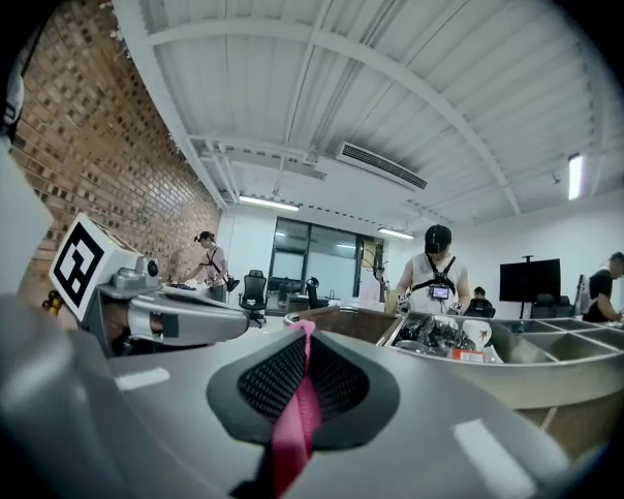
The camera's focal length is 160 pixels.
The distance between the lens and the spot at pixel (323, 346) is 8.9 centimeters.
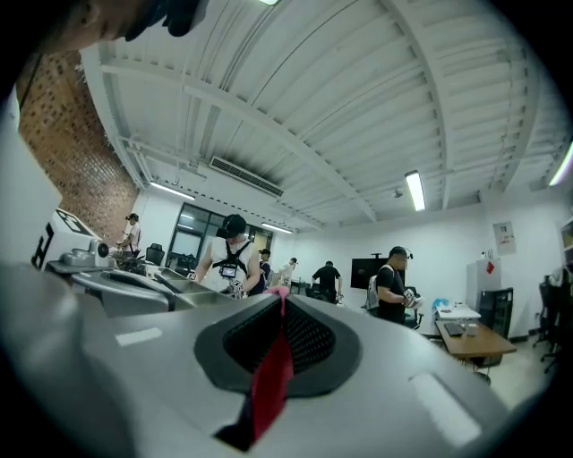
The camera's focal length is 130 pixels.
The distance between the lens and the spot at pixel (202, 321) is 5.3 centimeters.
